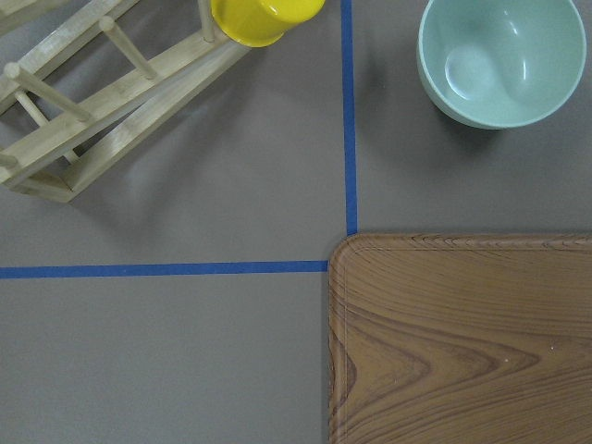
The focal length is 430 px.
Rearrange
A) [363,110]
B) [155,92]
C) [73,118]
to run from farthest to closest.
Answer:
[363,110] → [155,92] → [73,118]

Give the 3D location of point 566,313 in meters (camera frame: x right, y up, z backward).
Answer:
(0.236, -0.077, -0.375)

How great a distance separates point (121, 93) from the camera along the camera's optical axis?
1.041ft

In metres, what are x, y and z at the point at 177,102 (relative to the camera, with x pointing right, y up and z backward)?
(-0.104, 0.107, -0.376)

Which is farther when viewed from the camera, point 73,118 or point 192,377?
point 192,377

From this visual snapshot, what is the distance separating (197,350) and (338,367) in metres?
0.12

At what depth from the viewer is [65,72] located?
0.39m

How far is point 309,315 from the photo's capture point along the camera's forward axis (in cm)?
38.3

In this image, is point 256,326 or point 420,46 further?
point 256,326

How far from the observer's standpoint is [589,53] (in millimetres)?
399

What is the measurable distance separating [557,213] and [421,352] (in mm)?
178

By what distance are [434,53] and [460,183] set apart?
0.12m

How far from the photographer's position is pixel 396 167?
39.2cm

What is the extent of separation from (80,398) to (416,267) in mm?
316

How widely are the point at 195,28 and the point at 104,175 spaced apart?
15.9 centimetres

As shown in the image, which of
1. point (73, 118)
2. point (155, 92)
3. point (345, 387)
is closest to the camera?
point (73, 118)

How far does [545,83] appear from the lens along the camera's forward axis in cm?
36.3

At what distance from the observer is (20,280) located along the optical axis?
0.38m

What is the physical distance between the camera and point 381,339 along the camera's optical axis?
37.2cm

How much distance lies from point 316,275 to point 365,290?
45 millimetres

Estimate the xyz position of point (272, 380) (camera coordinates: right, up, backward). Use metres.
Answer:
(-0.021, -0.138, -0.379)

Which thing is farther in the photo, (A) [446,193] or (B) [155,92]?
(A) [446,193]

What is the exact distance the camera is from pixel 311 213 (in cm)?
38.9
